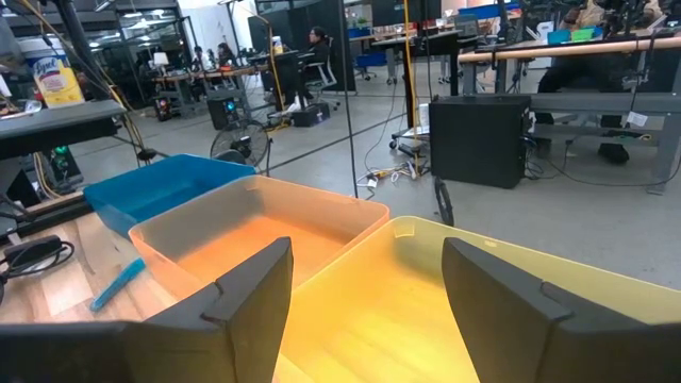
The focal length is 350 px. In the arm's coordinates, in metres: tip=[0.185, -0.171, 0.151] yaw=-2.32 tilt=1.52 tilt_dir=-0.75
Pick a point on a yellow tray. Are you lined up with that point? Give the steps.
Yellow tray: at (372, 331)
Spot straight below the gripper: below the picture
Offset right in the picture: about 0.000 m
Offset up in the picture: about 0.132 m
Picture right, in the arm's axes = (cos(yaw), sin(yaw)) = (cos(-2.32), sin(-2.32)) = (-0.681, -0.732)
Picture up, in the arm's axes = (-sin(yaw), cos(yaw)) = (0.732, -0.681)
Move = offset right * picture right + offset up * picture up = 0.000 * (-0.681, -0.732) + 0.132 * (0.732, -0.681) = (0.097, -0.090) m
Goal = tip + move = (0.185, -0.171) + (0.097, -0.090) = (0.282, -0.261) m
Distance to move = sqrt(0.097^2 + (-0.090)^2) = 0.132 m
Lined up (within 0.02 m)? 0.132 >= 0.02, so no
